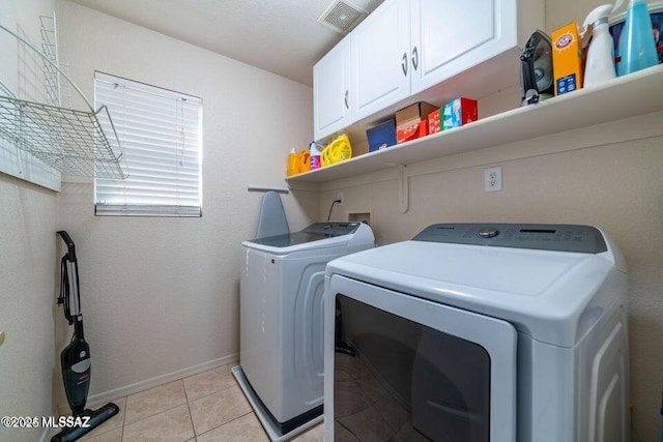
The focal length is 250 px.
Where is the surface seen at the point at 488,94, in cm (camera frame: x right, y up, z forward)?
(82, 66, 131)

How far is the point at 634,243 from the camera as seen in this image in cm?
94

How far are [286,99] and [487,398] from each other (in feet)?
8.67

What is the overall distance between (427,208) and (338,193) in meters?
1.00

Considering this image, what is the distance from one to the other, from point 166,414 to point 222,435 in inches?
17.7

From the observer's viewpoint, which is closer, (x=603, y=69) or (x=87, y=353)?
(x=603, y=69)

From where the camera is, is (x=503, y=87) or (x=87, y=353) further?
(x=87, y=353)

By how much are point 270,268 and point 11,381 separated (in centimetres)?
110

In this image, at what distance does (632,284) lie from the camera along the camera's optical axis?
933 mm

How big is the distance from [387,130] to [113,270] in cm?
210

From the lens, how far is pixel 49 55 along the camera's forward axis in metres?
1.46

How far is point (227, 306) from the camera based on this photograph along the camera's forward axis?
84.5 inches

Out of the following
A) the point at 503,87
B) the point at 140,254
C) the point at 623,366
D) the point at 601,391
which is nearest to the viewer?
the point at 601,391

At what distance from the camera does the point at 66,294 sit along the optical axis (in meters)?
1.52

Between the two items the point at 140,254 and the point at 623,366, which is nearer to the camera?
the point at 623,366

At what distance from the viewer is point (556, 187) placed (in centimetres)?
112

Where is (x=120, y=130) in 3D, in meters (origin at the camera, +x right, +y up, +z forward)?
(-1.51, 0.64, 1.79)

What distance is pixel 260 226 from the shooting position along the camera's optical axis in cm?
227

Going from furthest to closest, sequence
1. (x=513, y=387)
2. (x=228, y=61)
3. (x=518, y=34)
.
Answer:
(x=228, y=61) > (x=518, y=34) > (x=513, y=387)

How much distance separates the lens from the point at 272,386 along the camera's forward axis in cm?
146

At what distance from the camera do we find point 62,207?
160 centimetres

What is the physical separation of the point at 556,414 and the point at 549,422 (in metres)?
0.02

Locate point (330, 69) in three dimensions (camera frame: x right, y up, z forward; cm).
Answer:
(0, 116, 192)
